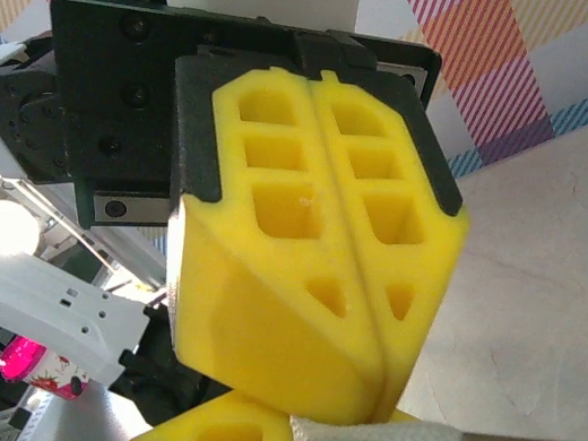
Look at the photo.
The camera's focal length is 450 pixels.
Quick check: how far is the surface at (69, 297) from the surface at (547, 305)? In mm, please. Approx. 389 millimeters
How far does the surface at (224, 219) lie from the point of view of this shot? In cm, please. Approx. 6.3 centimeters
